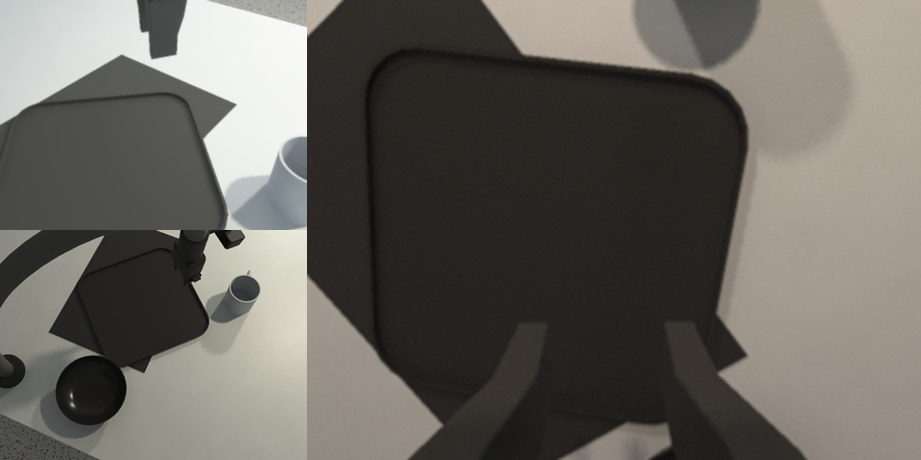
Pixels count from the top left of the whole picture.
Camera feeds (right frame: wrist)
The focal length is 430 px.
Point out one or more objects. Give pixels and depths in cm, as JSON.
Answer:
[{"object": "tray", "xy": [544, 218], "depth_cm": 36.8}]

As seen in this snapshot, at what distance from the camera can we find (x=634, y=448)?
0.438 m

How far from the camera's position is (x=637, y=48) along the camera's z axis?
0.321m

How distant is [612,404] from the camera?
1.374 feet

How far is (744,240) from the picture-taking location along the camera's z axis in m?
0.358

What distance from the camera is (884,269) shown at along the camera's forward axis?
0.352 m

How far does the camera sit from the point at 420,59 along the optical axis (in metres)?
0.339

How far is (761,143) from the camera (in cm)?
33.2
